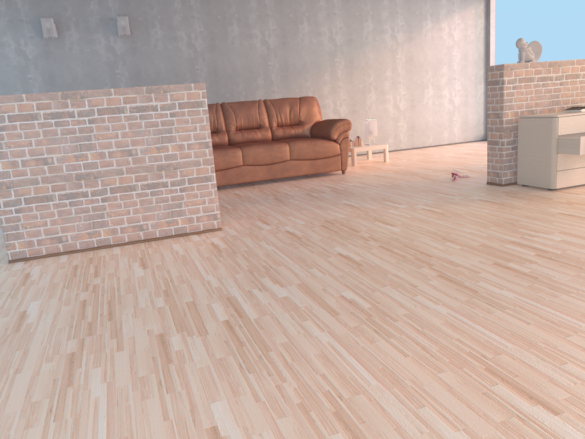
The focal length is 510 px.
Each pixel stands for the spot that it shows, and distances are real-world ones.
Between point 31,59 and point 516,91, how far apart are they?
5.61m

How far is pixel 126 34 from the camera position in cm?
645

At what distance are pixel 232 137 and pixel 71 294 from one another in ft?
12.6

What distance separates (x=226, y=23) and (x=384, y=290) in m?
5.75

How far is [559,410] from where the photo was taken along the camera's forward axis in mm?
1362

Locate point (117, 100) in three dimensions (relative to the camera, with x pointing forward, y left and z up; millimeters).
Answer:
(3350, 1154, 784)

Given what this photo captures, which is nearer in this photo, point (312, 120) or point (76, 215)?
point (76, 215)

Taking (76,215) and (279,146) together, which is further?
(279,146)

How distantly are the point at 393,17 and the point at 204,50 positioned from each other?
2999 millimetres

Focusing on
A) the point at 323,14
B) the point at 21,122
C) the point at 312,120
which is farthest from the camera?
the point at 323,14

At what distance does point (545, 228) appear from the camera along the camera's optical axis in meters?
3.11

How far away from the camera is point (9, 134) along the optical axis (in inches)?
125

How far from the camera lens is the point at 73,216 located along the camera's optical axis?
133 inches

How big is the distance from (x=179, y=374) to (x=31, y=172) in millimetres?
2173

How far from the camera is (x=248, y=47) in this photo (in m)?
7.17

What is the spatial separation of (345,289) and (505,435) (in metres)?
1.14

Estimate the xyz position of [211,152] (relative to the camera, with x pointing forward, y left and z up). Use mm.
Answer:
(3618, 577, 479)

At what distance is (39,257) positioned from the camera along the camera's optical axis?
3.36 m

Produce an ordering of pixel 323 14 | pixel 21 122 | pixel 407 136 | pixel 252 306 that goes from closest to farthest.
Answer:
pixel 252 306, pixel 21 122, pixel 323 14, pixel 407 136

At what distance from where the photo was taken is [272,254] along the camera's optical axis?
9.90 ft

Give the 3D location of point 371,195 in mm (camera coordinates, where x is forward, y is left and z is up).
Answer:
(4616, -716, 216)

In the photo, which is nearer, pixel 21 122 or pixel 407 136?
pixel 21 122

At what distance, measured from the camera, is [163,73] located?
6854 millimetres
